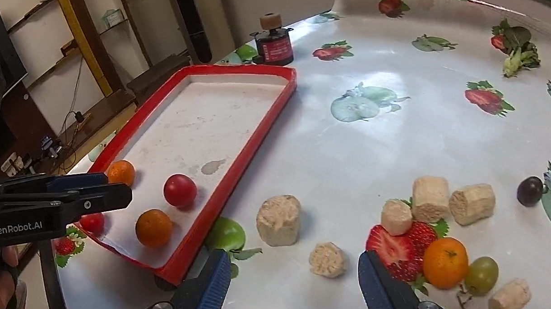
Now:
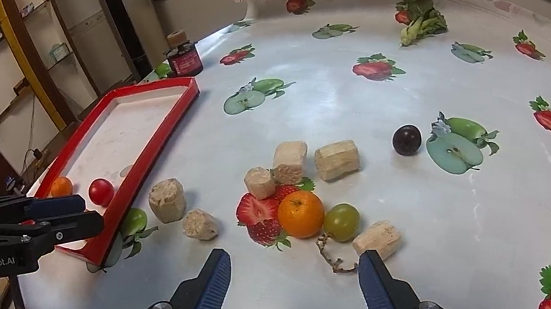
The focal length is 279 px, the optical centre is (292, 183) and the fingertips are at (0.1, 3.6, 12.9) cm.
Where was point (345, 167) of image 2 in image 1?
[482, 214]
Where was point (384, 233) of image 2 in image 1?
[522, 293]
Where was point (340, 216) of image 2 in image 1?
[485, 271]
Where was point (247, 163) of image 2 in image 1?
[374, 188]
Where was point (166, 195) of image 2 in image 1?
[285, 218]
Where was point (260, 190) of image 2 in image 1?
[400, 227]
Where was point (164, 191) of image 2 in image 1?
[280, 211]
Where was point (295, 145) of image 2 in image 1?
[439, 182]
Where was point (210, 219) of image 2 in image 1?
[344, 256]
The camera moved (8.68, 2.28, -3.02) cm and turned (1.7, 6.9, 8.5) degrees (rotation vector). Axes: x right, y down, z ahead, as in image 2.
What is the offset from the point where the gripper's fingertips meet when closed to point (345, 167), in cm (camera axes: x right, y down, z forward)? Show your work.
In image 1: (482, 214)
Lens distortion: too large to triangulate
Depth by eye ≈ 23.1 cm
Right of the camera = (x − centre x) × depth ÷ focal length = (345 − 292) × 23.1 ÷ 279 = 4.4 cm
Down from the camera = (y − centre y) × depth ÷ focal length = (167 − 183) × 23.1 ÷ 279 = -1.3 cm
Offset = (right, down, depth) − fingertips = (4.4, -1.3, 23.1) − (0.1, 3.6, 12.9) = (4.3, -4.9, 10.2) cm
Would the fingertips close on that exact spot? no
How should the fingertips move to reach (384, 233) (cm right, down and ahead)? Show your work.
In image 1: (522, 293)
Lens distortion: too large to triangulate
Depth by eye ≈ 17.5 cm
Right of the camera ≈ 6.1 cm
Down from the camera ≈ 3.3 cm
Offset = (right, down, depth) − fingertips = (6.1, 3.3, 17.5) − (0.1, 3.6, 12.9) = (6.0, -0.3, 4.6) cm
Would the fingertips close on that exact spot? no
